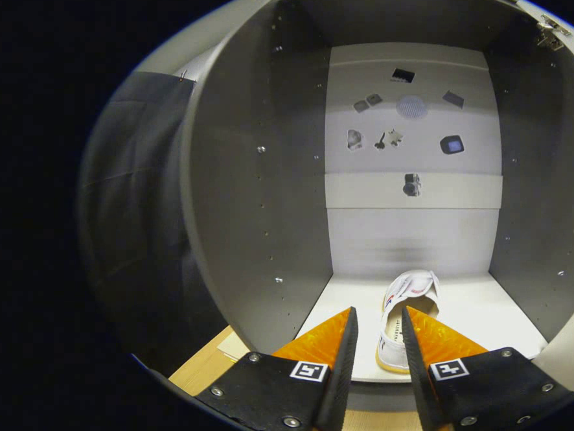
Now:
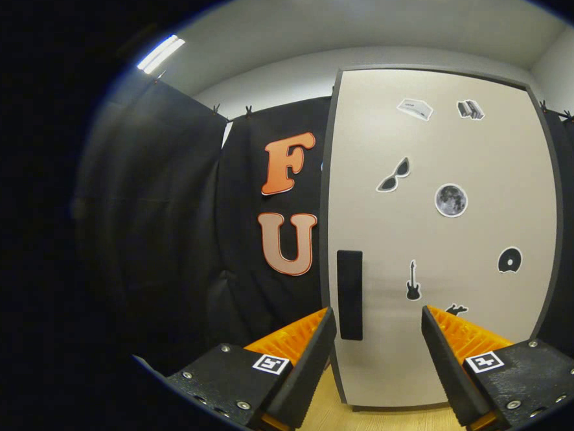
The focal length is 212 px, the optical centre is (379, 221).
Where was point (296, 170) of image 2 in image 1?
hidden
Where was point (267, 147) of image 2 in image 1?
hidden
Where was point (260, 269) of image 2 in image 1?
hidden
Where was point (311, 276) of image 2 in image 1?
hidden
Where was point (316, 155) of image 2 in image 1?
hidden
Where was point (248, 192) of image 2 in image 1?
hidden
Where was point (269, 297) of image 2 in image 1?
hidden
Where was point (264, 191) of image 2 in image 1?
hidden
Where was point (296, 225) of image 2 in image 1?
hidden
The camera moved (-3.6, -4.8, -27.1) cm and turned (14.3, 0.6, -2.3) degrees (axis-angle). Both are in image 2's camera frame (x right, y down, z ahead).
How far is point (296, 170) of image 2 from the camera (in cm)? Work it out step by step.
Match in image 1: hidden, so can't triangulate
Depth ≈ 94.9 cm
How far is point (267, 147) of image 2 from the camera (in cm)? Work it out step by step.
Match in image 1: hidden, so can't triangulate
Depth ≈ 96.6 cm
